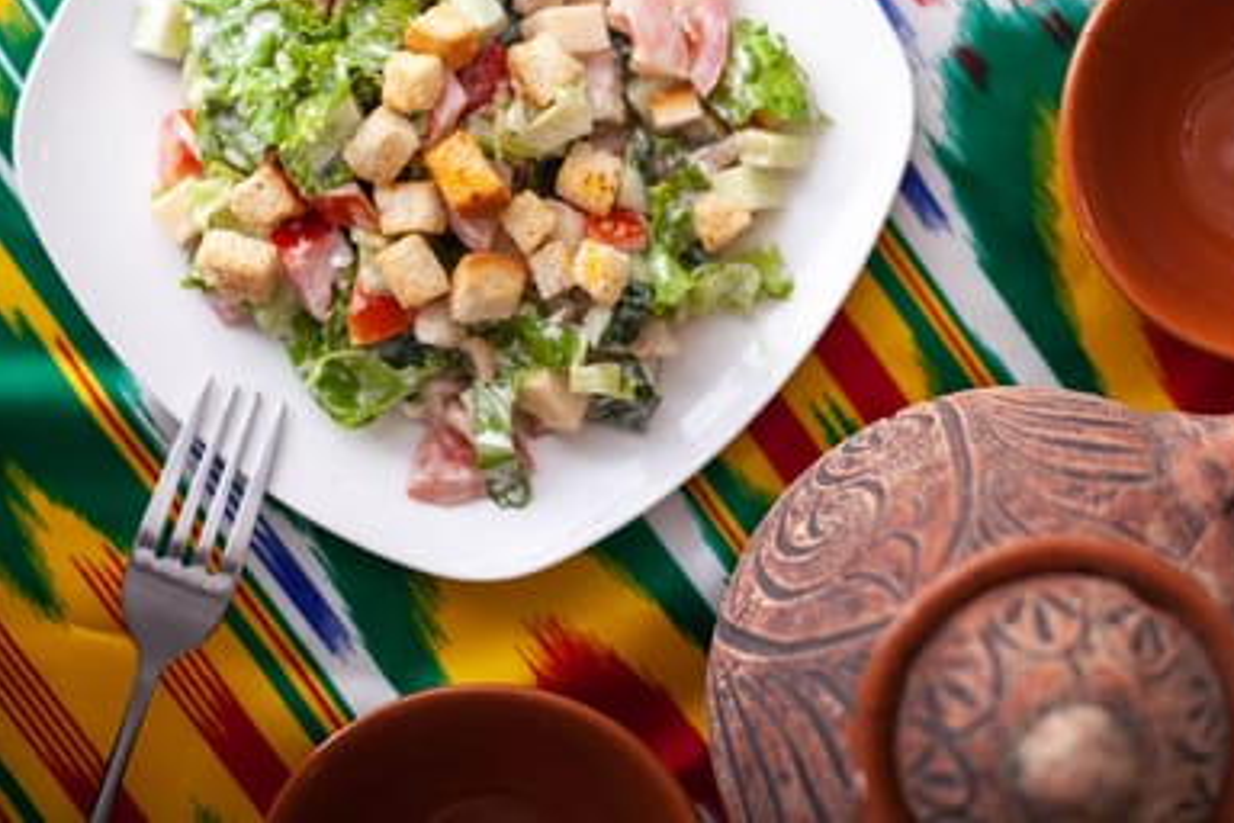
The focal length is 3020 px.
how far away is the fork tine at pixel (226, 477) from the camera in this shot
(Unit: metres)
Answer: Roughly 0.793 m.
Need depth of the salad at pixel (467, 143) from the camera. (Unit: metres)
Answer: Roughly 0.777 m.
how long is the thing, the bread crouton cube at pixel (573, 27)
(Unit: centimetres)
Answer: Roughly 2.2 cm.
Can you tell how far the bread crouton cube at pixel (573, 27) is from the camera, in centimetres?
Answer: Roughly 78.5 cm.
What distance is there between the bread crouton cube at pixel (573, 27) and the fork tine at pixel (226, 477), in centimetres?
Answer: Roughly 14.9 cm.
